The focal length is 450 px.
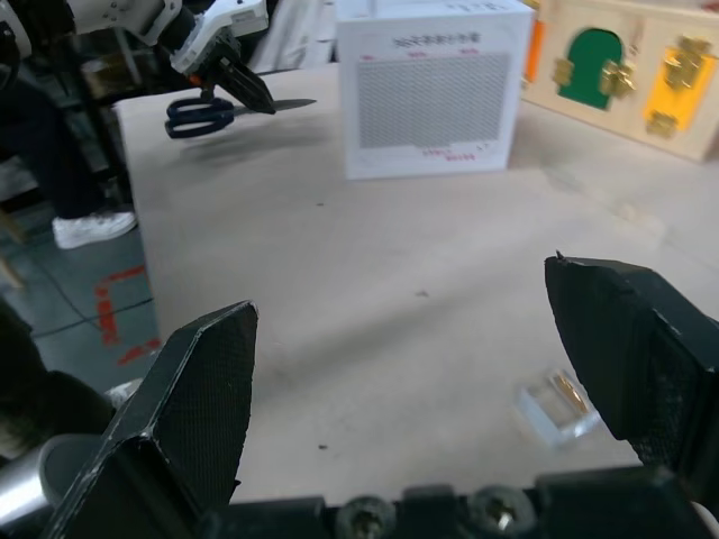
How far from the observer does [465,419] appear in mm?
236

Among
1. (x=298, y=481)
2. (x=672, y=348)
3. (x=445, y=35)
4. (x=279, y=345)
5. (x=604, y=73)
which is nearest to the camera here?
(x=672, y=348)

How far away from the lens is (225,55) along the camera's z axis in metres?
0.48

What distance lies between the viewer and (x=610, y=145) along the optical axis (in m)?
0.47

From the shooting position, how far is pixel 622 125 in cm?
47.3

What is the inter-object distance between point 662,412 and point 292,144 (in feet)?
1.49

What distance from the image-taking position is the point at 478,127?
0.41 meters

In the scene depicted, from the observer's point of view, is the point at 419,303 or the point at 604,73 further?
the point at 604,73

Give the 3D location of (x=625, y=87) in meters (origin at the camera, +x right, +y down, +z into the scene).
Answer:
(0.281, -0.189, 0.457)

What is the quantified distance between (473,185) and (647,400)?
378 mm

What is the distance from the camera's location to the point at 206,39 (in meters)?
0.45

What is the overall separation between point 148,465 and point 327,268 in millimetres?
270

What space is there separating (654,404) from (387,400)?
188 millimetres

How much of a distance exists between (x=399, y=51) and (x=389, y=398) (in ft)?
0.94

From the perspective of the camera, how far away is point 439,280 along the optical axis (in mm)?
320

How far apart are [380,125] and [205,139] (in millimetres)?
193

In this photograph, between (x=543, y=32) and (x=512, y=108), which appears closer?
(x=512, y=108)

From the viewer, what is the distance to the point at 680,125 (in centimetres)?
42.8

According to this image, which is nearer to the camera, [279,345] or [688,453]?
[688,453]

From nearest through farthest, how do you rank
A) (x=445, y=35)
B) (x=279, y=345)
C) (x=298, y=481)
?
(x=298, y=481) < (x=279, y=345) < (x=445, y=35)

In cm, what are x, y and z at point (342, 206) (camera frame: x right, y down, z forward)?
(-1.1, -5.5, 39.6)

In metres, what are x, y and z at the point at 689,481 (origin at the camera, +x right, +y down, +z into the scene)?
(0.048, 0.031, 0.063)

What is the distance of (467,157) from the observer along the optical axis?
0.43 m
